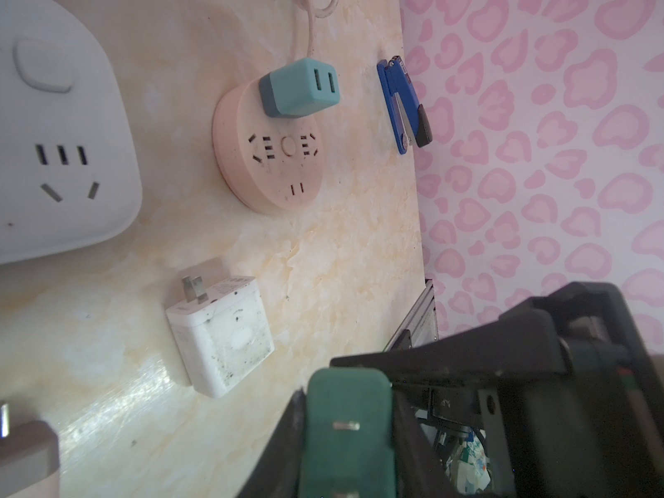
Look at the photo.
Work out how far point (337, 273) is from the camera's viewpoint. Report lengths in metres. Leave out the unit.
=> 0.344
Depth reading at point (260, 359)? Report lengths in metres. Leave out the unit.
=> 0.204
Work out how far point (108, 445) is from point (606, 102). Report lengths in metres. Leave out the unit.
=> 0.755
